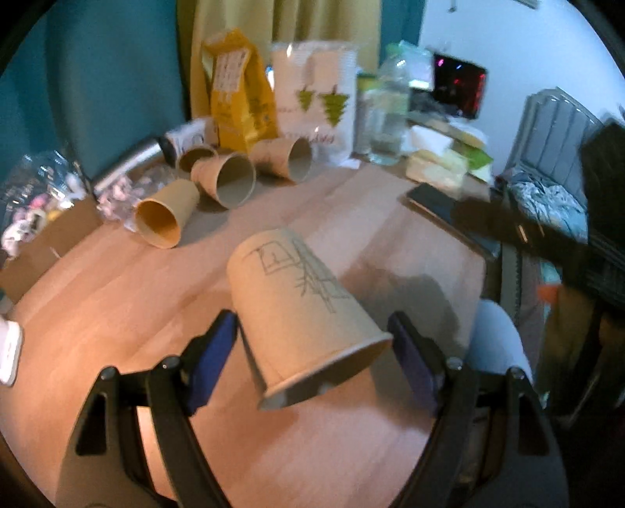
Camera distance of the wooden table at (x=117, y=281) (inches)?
The camera is 8.7 in from the wooden table at (x=117, y=281).
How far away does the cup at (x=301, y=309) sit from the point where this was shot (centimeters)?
Estimated at 9.4 cm.
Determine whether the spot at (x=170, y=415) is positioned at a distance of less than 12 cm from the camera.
Yes.
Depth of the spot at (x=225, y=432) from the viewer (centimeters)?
13.5 cm or so.
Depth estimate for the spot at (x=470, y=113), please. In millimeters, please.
Depth: 1330 mm.
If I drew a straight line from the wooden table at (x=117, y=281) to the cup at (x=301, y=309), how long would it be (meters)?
0.264 m
